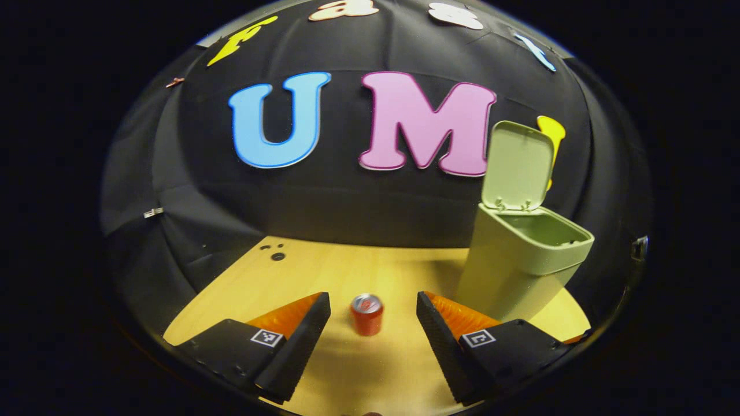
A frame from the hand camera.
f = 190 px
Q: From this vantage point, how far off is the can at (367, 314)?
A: 10.5 in
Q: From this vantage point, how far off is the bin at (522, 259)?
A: 6.1 in
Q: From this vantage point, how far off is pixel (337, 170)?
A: 18.9 in
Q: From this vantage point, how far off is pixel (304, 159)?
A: 18.4 in
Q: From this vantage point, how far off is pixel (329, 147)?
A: 17.7 in
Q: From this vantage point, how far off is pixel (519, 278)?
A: 6.3 in
